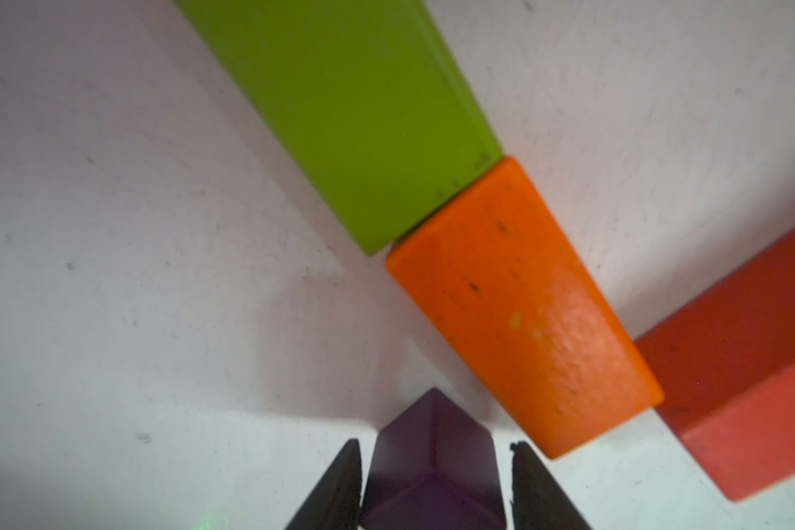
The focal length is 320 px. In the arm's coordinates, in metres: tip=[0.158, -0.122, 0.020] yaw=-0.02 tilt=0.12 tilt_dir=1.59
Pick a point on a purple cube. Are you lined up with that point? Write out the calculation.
Purple cube: at (433, 490)
Spot straight below the gripper: (432, 458)
Error right in the picture ≈ 0.000 m
Error up in the picture ≈ 0.006 m, after correcting for the viewing angle (in raw pixels, the point is below the landing spot)
Picture right, in the arm's axes = (cos(yaw), sin(yaw)) = (cos(-0.02), sin(-0.02)) = (1.000, -0.020)
Picture up, in the arm's axes = (-sin(yaw), cos(yaw)) = (0.020, 1.000)
Move = error right × picture right + error up × picture up = 0.000 × (1.000, -0.020) + 0.006 × (0.020, 1.000) = (0.000, 0.006) m
Target = tip + move = (0.158, -0.122) + (0.000, 0.006) = (0.158, -0.116) m
Distance to move = √(0.000² + 0.006²) = 0.006 m
Lined up (within 0.02 m)? 0.006 < 0.02, so yes
